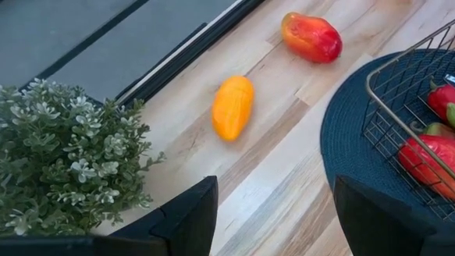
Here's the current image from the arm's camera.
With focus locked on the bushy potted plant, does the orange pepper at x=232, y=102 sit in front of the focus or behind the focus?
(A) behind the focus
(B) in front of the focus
A
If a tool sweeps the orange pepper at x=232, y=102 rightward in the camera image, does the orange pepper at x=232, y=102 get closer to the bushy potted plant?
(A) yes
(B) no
B
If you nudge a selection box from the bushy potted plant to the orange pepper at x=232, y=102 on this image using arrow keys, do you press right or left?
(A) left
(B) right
B
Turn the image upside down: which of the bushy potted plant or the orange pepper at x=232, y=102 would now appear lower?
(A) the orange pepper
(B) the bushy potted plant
A
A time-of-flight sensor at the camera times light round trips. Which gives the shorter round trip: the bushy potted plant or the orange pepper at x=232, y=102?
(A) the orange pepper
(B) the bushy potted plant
B
